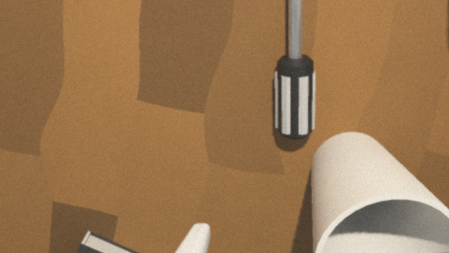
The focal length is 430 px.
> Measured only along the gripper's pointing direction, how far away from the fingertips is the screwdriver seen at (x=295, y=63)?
17.0 centimetres
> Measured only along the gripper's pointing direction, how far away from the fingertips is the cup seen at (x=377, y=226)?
16.3 centimetres
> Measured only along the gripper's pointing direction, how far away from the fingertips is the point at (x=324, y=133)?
19.6 centimetres
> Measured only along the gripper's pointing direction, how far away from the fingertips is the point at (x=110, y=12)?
18.7 centimetres
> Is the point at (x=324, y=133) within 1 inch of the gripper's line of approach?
No
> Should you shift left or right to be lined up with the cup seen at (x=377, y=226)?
Right
